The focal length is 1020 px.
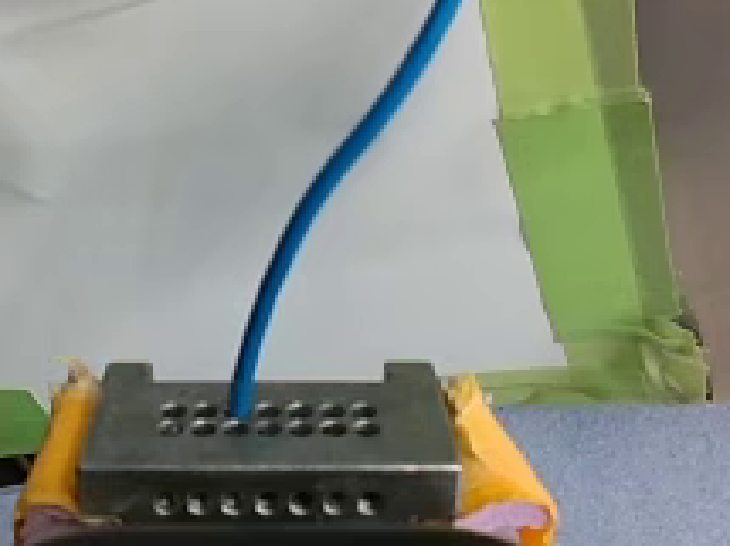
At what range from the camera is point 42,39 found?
322 millimetres

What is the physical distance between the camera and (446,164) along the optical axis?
13.16 inches

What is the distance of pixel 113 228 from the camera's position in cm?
38.1

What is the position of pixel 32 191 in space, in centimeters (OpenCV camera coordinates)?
(-12.6, -3.1, 37.7)

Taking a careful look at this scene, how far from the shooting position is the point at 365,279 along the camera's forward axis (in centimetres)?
38.2

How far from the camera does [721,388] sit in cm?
40.2

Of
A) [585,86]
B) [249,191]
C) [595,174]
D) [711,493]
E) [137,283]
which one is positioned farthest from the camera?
[711,493]

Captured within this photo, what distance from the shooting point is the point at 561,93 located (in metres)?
0.309

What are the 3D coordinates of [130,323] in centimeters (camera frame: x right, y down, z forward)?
(-9.8, 2.1, 42.0)

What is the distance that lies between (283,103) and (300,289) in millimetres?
90

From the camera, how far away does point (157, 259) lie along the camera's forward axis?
1.275 feet

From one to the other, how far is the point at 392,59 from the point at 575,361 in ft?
0.517

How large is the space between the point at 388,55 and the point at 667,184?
9.8 cm

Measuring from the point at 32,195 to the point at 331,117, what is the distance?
0.421ft

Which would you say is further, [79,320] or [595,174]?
[79,320]

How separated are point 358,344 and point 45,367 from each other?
147mm

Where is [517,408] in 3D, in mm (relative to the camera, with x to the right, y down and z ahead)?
(66, 59, 454)

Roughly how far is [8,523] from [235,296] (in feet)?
0.660

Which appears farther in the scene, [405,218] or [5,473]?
[5,473]

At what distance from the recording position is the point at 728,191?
1.092ft

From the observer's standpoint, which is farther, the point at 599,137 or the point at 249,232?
the point at 249,232

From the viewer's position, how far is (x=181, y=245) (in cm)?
38.1

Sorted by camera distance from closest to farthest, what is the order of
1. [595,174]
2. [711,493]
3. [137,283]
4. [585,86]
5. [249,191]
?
[585,86] → [595,174] → [249,191] → [137,283] → [711,493]
